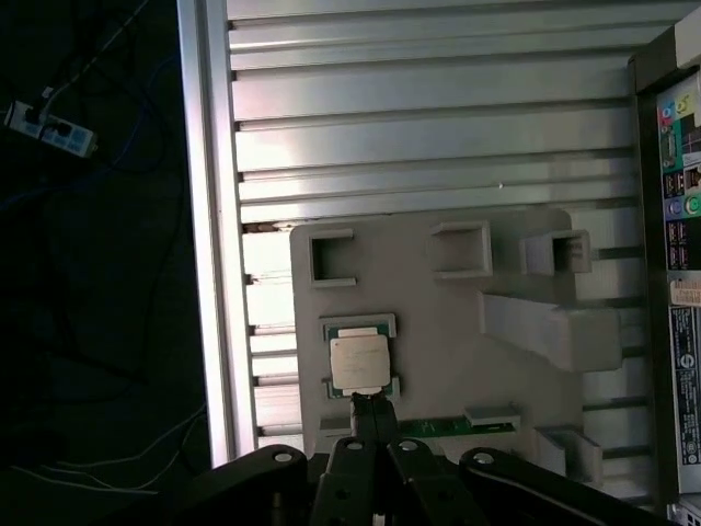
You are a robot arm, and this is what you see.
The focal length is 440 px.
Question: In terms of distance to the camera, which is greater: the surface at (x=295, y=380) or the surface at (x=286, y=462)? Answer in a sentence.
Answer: Looking at the surface at (x=295, y=380) and the surface at (x=286, y=462), the one further back is the surface at (x=295, y=380).

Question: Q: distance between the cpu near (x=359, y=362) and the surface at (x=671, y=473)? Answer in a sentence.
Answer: Measured in 3D, the distance from the cpu near (x=359, y=362) to the surface at (x=671, y=473) is 10 in.

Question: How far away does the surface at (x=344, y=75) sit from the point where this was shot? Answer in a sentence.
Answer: In camera coordinates, the surface at (x=344, y=75) has a depth of 13 in.

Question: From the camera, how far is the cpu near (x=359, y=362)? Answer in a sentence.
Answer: The camera sees the cpu near (x=359, y=362) at a depth of 12 in.

